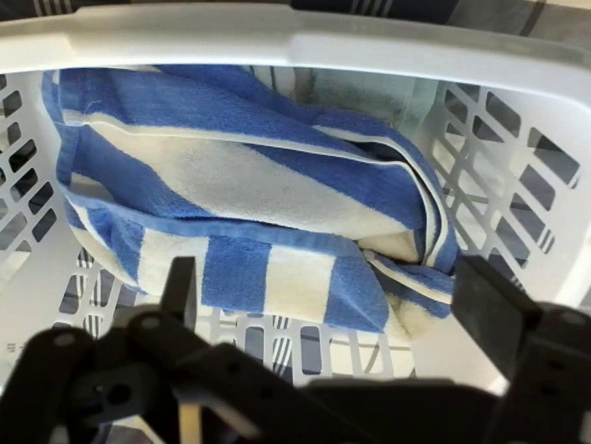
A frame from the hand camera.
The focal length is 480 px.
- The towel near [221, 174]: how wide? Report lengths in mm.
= 232
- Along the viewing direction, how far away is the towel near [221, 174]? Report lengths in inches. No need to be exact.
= 17
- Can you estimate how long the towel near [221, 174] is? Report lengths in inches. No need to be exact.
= 15
